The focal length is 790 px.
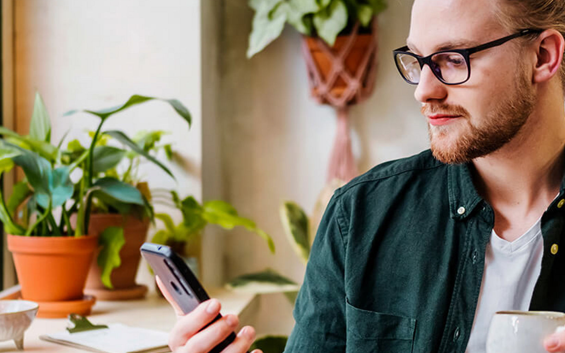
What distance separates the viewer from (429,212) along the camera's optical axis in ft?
4.30

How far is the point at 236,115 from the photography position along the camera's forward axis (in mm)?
2568

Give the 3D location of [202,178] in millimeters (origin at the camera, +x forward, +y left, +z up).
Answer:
(2276, 230, -6)

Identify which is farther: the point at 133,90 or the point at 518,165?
the point at 133,90

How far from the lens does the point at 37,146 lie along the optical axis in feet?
6.24

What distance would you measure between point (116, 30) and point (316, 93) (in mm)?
620

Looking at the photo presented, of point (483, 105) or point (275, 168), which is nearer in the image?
point (483, 105)

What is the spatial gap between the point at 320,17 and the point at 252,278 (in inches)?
30.7

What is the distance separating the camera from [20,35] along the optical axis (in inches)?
91.4

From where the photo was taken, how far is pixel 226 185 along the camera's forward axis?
2586 mm

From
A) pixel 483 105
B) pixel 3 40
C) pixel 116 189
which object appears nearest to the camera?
pixel 483 105

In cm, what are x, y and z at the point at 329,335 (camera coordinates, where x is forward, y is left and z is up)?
(130, -8, -26)

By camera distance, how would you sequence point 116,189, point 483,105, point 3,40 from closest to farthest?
point 483,105 < point 116,189 < point 3,40

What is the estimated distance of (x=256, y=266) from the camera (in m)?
2.58

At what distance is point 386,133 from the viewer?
254cm

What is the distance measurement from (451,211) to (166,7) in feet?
4.20

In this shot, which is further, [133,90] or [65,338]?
[133,90]

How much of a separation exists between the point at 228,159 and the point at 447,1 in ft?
4.66

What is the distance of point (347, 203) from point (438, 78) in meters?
0.26

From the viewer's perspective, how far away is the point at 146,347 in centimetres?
157

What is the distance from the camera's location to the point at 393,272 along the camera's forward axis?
4.20 ft

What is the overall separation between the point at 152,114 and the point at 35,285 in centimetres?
63

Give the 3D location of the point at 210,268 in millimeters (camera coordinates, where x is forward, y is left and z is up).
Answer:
(2405, 221, -281)
